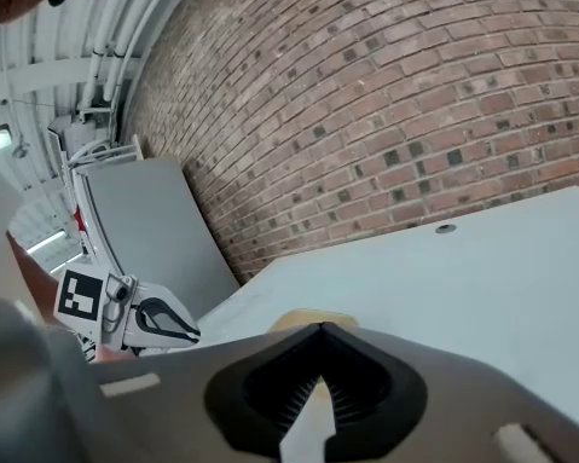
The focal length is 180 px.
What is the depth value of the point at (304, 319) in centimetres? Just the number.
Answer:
30.2
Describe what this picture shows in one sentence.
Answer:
A close-up dark gripper reaches over a white table beside a brick wall, with another gripper-like device bearing a black-and-white square marker at the left.
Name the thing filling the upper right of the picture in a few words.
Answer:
A brick wall
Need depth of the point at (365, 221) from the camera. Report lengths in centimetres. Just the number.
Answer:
58.7
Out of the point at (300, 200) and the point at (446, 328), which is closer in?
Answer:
point at (446, 328)
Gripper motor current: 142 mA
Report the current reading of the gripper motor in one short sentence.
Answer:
The gripper motor current is 142 mA.
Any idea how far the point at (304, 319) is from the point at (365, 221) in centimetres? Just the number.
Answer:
41.7
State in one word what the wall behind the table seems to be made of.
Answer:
Brick
